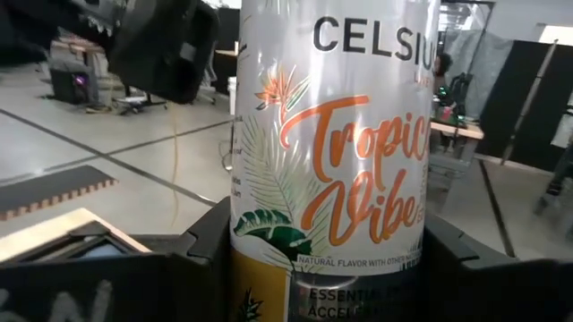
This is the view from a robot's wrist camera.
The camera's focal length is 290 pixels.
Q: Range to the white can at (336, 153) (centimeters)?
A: 6.7
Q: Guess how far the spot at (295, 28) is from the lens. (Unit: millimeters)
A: 69
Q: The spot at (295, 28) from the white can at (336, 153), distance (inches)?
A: 1.2
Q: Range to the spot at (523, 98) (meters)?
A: 3.451
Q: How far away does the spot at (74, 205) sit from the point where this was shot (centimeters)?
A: 205.4
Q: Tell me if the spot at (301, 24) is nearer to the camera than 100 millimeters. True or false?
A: True.
